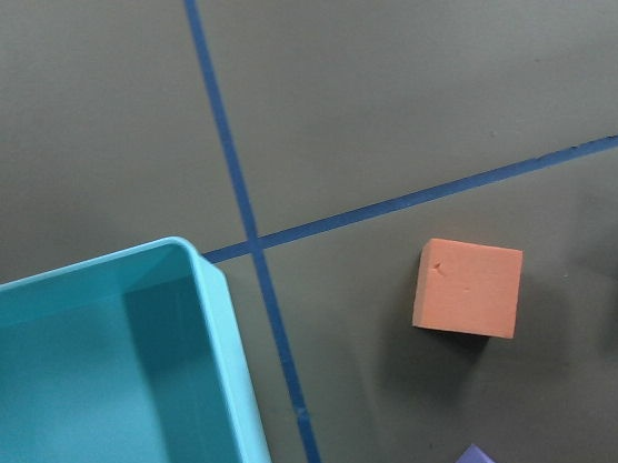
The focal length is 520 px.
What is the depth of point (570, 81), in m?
0.418
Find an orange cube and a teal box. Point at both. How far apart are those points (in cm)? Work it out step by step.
Orange cube: pixel (468, 282), depth ~ 34.7 cm
Teal box: pixel (131, 426), depth ~ 39.3 cm
Offset in the image plane ~ 27.0 cm
Depth offset = 39.3 - 34.7 = 4.6 cm
Straight-line distance = sqrt(offset in the image plane**2 + depth offset**2) = sqrt(27.0**2 + 4.6**2) = 27.4 cm
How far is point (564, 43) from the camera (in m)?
0.421
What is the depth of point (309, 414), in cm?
39.7
